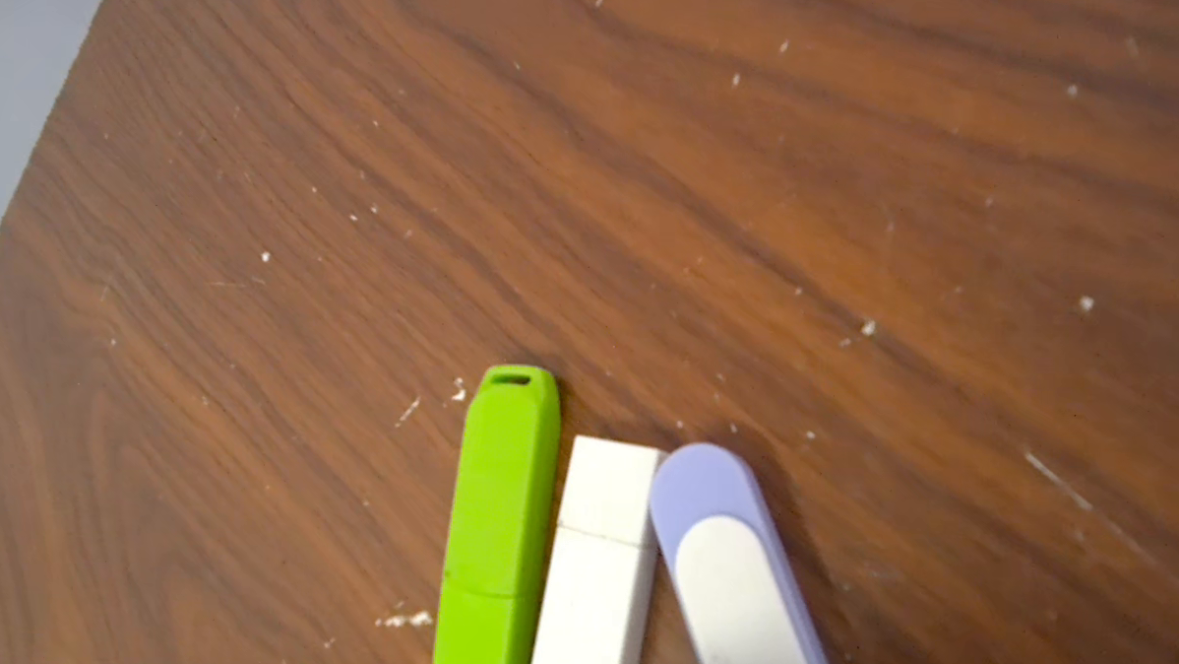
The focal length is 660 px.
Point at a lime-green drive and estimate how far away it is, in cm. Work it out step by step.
Location: (512, 428)
Endpoints: (450, 522), (547, 534)
Span in pixels = √((547 - 450)² + (534 - 522)²) = 98 px
True span ≈ 2.0 cm
Depth = focal length × true span / span in pixels = 660 × 2.0 / 98 = 13.5 cm
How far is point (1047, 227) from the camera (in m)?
0.097
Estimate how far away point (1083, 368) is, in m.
0.091
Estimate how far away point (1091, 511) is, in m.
0.088
